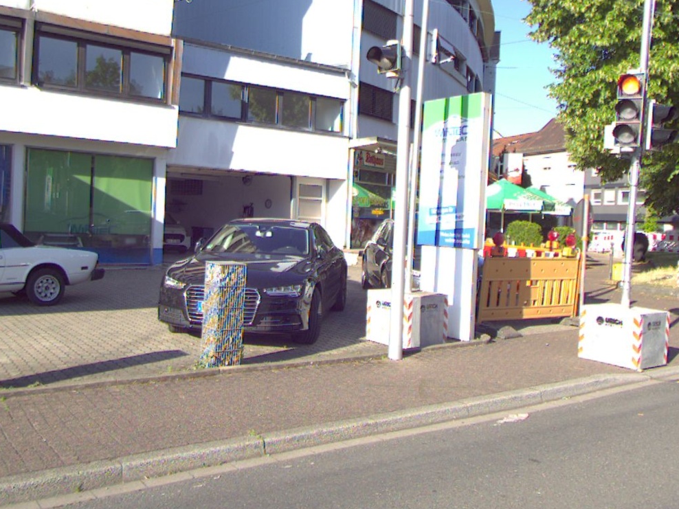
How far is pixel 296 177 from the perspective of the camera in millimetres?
21332

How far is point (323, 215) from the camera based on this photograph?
72.1 feet

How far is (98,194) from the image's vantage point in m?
16.9

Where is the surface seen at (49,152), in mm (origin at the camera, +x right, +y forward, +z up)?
(-7176, 16075, 2425)

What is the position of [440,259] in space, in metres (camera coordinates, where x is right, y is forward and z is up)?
(1.30, 9.13, -0.06)

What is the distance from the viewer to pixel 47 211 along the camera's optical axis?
16.2 m

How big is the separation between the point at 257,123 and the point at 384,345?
520 inches

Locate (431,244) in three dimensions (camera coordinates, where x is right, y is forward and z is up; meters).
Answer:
(1.21, 9.22, 0.14)

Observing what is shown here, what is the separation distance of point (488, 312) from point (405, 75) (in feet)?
13.5

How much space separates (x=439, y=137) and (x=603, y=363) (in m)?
3.29

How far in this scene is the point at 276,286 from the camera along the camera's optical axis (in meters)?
7.65

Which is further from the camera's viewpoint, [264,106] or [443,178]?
[264,106]

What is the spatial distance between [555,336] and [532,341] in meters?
0.57

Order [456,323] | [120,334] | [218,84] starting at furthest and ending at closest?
[218,84], [456,323], [120,334]

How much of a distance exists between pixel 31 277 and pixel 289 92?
14355mm

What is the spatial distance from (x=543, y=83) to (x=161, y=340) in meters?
13.9

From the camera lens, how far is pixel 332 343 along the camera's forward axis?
7.91 meters

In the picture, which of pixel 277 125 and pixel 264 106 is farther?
pixel 264 106

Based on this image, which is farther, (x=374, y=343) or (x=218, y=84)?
(x=218, y=84)

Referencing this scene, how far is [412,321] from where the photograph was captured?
817 centimetres

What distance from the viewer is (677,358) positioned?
8.49 m

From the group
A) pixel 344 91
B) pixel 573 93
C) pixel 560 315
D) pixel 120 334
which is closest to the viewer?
pixel 120 334

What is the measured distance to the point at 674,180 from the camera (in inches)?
1025
